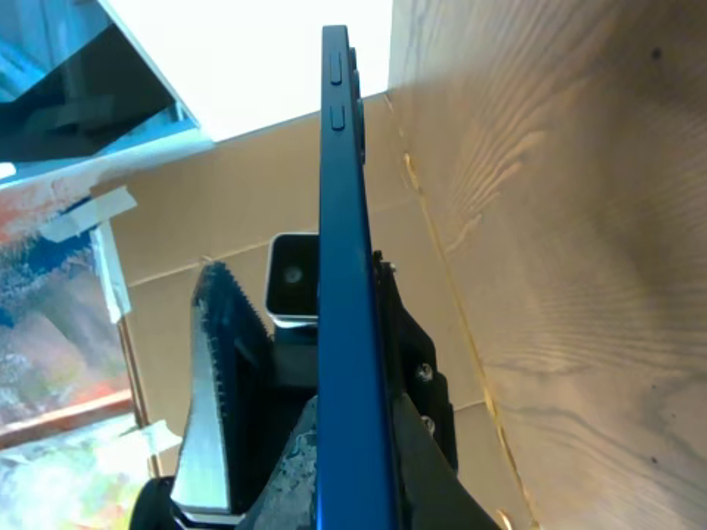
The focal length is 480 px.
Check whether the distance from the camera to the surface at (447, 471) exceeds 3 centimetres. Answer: Yes.
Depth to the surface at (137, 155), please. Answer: 86.5 centimetres.
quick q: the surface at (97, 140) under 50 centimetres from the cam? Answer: No.
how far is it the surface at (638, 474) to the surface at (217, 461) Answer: 37.8 centimetres.
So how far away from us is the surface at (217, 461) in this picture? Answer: 13.6 centimetres.
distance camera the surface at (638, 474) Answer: 38.1 centimetres.
